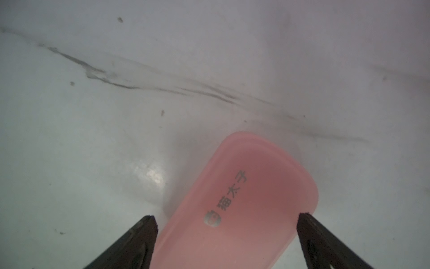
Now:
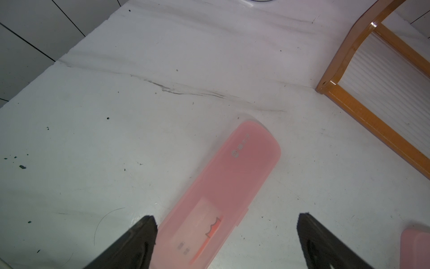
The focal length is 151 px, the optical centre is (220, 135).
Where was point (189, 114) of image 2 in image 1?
[156, 138]
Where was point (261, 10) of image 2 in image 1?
out of view
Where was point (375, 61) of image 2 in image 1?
out of view
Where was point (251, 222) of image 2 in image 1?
out of view
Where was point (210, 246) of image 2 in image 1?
out of view
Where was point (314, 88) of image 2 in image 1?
out of view
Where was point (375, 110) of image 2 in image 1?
out of view
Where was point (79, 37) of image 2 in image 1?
out of view
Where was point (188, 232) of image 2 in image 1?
out of view
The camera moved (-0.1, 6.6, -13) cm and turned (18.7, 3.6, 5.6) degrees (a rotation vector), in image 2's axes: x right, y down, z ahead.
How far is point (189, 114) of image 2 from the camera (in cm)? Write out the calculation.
Match in image 1: (156, 138)
Lens distortion: small
Corrected for the turn = (156, 138) rotated by (-18.7, -3.6, -5.6) degrees = (143, 198)
Shift in y = 198 - 114 = 84 px
Pixels from centre = 198 - 135 = 63 px
Depth = (focal length * move down - pixels from centre * move ahead) / shift = (151 * 6.6 - 63 * (-13)) / 84 = (996.6 - (-819)) / 84 = 1815.6 / 84 = 21.6 cm
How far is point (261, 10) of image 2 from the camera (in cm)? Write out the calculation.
Match in image 1: out of view, so can't triangulate
Estimated depth ~ 26.9 cm
